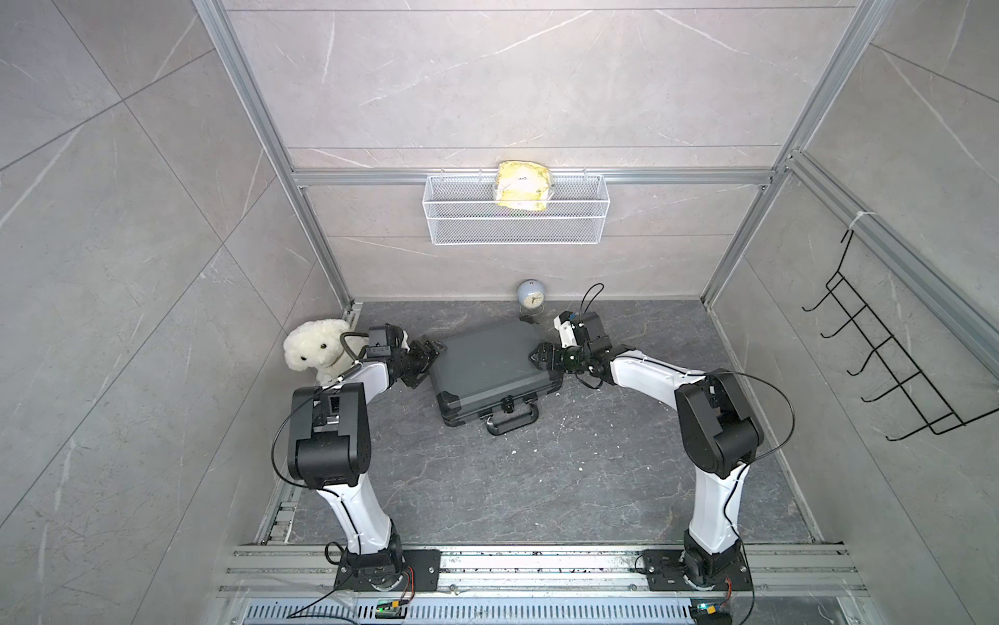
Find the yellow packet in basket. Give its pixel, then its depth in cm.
(522, 186), 87.7 cm
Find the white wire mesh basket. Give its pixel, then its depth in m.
(453, 212), 0.906 m
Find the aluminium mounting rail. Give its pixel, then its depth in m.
(255, 570), 0.765 m
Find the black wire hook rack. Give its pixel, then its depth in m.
(844, 320), 0.755 m
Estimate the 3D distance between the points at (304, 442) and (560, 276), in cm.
88.1
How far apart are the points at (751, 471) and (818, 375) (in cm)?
26.4
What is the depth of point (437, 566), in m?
0.76
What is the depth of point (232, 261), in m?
0.77
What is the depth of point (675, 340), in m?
1.13
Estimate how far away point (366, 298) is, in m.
1.26
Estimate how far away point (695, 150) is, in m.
0.91
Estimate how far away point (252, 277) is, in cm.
82.5
